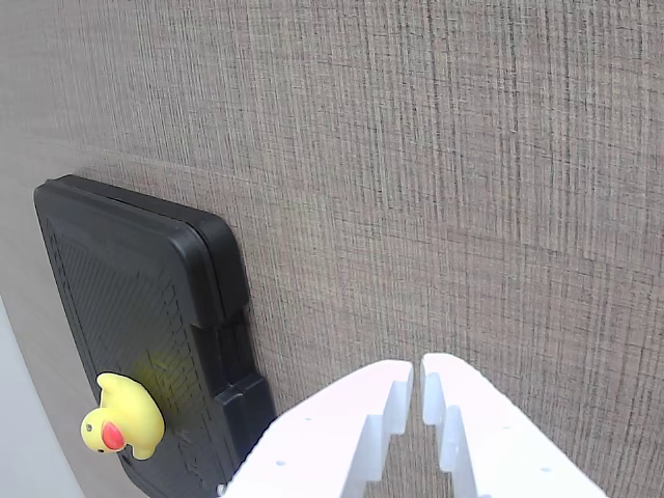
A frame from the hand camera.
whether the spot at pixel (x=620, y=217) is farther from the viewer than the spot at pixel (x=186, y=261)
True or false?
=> False
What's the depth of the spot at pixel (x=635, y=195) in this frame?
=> 9.8 cm
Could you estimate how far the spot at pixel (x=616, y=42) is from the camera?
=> 8.8 cm
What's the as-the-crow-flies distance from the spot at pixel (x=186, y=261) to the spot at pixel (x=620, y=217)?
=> 11.2 cm
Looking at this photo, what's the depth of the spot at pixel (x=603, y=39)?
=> 9.0 cm
